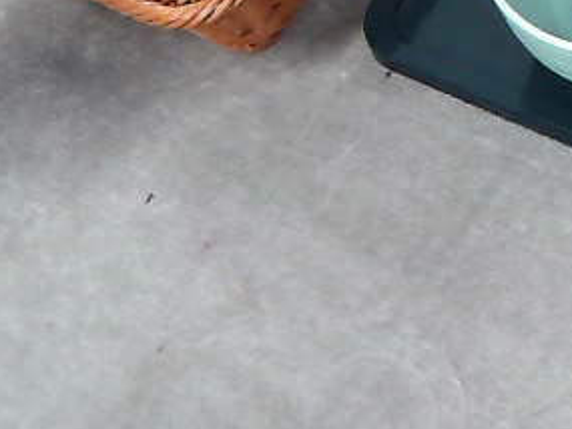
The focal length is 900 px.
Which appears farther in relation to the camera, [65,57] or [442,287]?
[65,57]

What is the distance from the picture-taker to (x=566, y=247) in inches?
13.12

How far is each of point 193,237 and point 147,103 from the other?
0.085 meters

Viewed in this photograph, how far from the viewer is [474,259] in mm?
345

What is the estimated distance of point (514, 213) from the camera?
34.9 centimetres

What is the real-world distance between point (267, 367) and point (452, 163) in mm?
112

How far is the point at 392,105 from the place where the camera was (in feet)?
1.301

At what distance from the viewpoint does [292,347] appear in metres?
0.356

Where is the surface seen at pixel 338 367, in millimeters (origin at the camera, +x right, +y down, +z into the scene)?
(20, 59, 343)

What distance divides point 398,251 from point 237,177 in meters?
0.088

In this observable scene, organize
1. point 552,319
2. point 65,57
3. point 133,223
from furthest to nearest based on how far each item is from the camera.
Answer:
point 65,57 > point 133,223 > point 552,319

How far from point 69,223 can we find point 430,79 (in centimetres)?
17.9

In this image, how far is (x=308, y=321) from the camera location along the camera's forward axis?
1.177 ft

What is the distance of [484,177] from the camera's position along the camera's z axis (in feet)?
1.187

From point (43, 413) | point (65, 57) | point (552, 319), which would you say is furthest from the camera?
point (65, 57)

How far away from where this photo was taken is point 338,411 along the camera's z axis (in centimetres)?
33.4

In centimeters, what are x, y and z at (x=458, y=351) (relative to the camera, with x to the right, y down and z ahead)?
(6.4, 5.1, 32.8)

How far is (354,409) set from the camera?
33.3cm

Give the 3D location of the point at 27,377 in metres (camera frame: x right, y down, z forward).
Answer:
(-0.112, 0.072, 0.400)

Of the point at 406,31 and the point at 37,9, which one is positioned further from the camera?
the point at 37,9

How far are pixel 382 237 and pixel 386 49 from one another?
9.2cm

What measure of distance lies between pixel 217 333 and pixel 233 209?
5.9 cm

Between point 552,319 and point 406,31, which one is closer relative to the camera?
point 552,319
